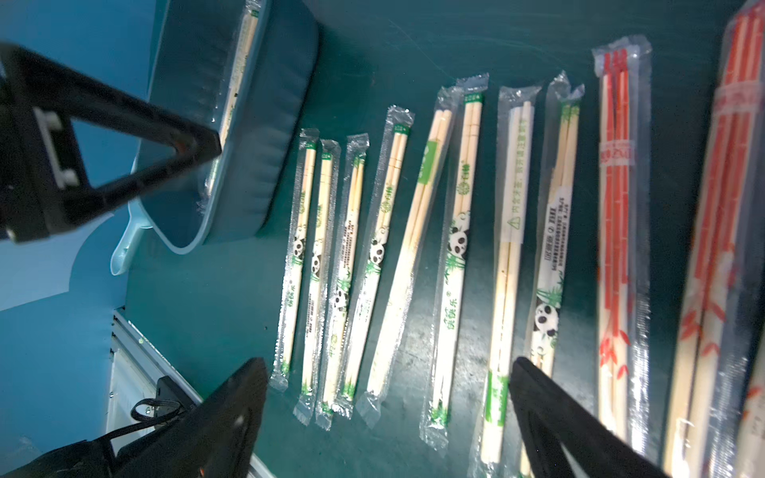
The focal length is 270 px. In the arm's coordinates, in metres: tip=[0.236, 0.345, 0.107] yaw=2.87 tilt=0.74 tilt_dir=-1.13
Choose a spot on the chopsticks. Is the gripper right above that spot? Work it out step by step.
Chopsticks: at (459, 232)
Where the gripper would land: (456, 324)
Offset right in the image ≈ 0.003 m
Offset up in the image ≈ 0.056 m
Image right, in the arm's axes = (cos(yaw), sin(yaw)) = (cos(2.87), sin(2.87)) = (-0.963, 0.268)
Image up, in the arm's axes = (-sin(yaw), cos(yaw)) = (-0.268, -0.963)
Move = offset right · image right + offset up · image up = 0.003 · (-0.963, 0.268) + 0.056 · (-0.268, -0.963) = (-0.018, -0.053) m
New position = tip + move = (0.236, 0.345) + (-0.018, -0.053) = (0.218, 0.292) m
Length of the move = √((-0.018)² + (-0.053)²) = 0.056 m
Lined up (within 0.02 m)? 0.056 ≥ 0.02, so no
